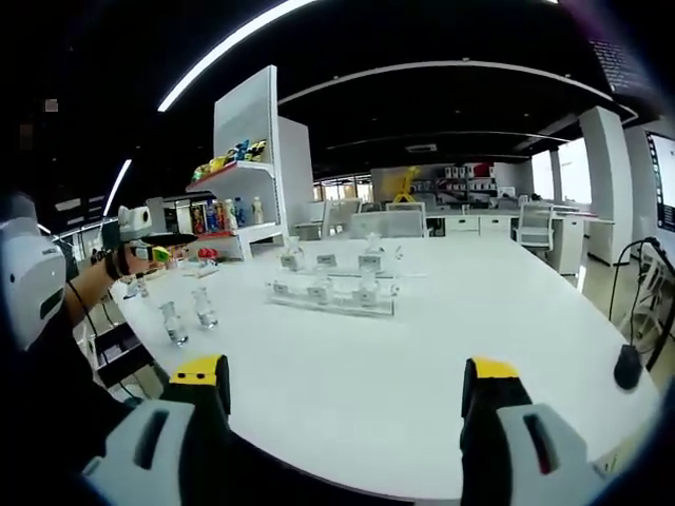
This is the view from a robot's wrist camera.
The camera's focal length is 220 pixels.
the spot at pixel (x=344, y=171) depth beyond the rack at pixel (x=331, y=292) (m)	5.077
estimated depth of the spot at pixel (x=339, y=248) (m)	1.163
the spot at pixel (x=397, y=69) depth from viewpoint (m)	2.042
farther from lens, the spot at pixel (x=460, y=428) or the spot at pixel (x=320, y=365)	spot at pixel (x=320, y=365)
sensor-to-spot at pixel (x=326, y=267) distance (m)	0.517
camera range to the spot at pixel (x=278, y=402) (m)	0.236
